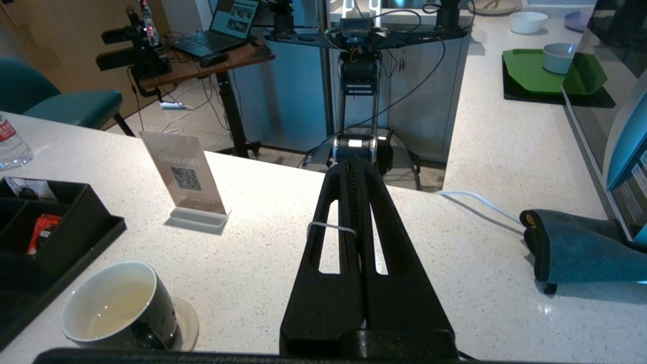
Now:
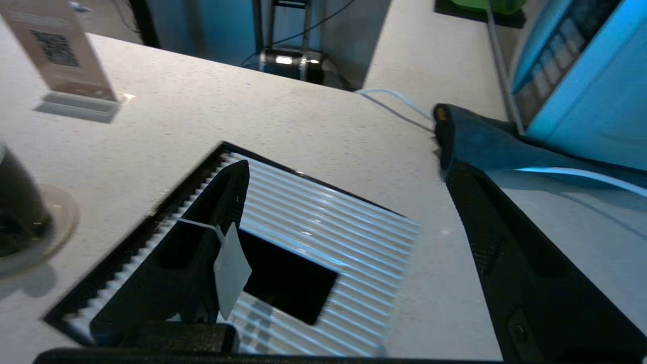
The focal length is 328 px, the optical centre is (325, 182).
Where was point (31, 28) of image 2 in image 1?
[172, 165]
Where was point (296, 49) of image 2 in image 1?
[366, 132]
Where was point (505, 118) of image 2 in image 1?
[605, 215]
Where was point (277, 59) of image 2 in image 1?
[349, 143]
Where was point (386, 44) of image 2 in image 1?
[460, 139]
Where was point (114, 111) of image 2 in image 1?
[224, 223]
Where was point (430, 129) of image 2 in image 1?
[518, 231]
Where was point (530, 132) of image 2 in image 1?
[640, 238]
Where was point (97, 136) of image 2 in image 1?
[211, 247]
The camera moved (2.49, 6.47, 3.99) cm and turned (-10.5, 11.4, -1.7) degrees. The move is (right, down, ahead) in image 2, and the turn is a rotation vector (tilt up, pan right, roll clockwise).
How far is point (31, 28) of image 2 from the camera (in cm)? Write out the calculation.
Same point in image 1: (172, 165)
Lens distortion: small
With the camera's turn undone = (172, 165) rotated by (10.5, -11.4, 1.7) degrees = (78, 91)
Shift in y = 91 − 28 = 63 px
Pixels from centre = 91 − 182 = -91 px
Depth = (focal length × move down − pixels from centre × move ahead) ÷ shift = (328 × 6.47 − (-91) × 3.99) ÷ 63 = (2122.16 − (-363.09)) ÷ 63 = 2485.25 ÷ 63 = 39.4 cm
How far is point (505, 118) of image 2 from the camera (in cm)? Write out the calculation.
Same point in image 1: (605, 215)
Lens distortion: small
With the camera's turn undone = (605, 215) rotated by (10.5, -11.4, 1.7) degrees = (507, 160)
Shift in y = 160 − 118 = 42 px
Pixels from centre = 160 − 182 = -22 px
Depth = (focal length × move down − pixels from centre × move ahead) ÷ shift = (328 × 6.47 − (-22) × 3.99) ÷ 42 = (2122.16 − (-87.78)) ÷ 42 = 2209.94 ÷ 42 = 52.6 cm
